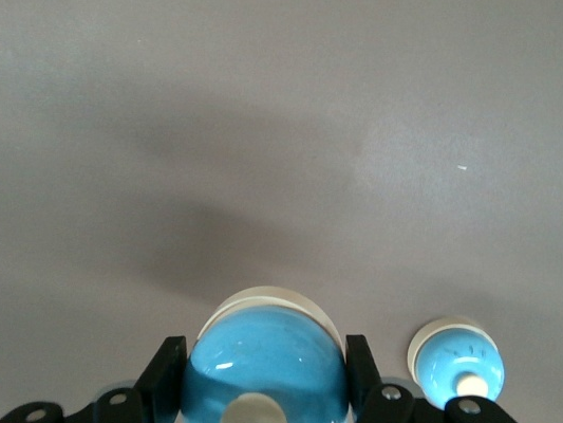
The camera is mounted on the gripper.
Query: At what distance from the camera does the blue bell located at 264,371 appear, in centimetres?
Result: 12.8 cm, roughly.
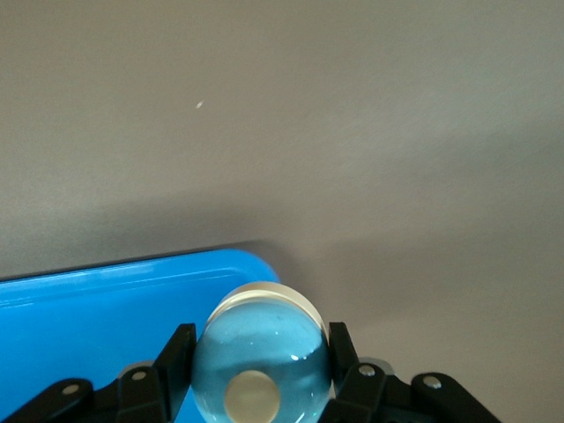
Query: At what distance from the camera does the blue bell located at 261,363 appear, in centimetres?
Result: 12.6 cm, roughly.
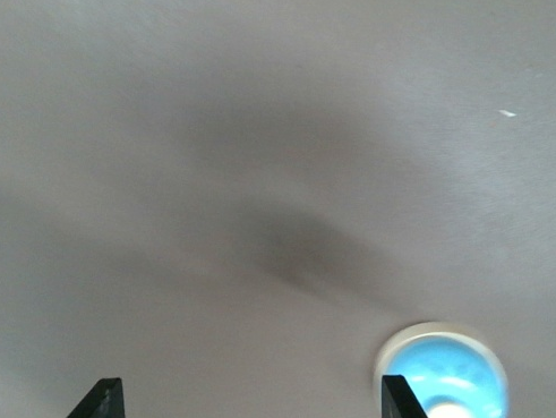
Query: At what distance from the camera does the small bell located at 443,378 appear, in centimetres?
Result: 19.9 cm, roughly.
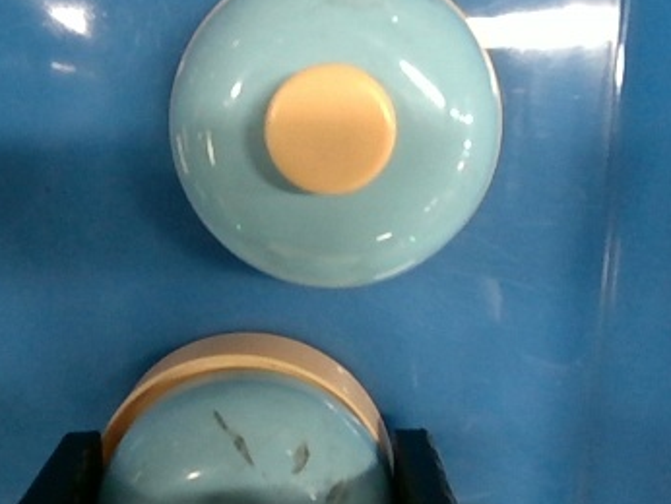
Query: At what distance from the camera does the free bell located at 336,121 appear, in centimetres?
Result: 11.2 cm, roughly.
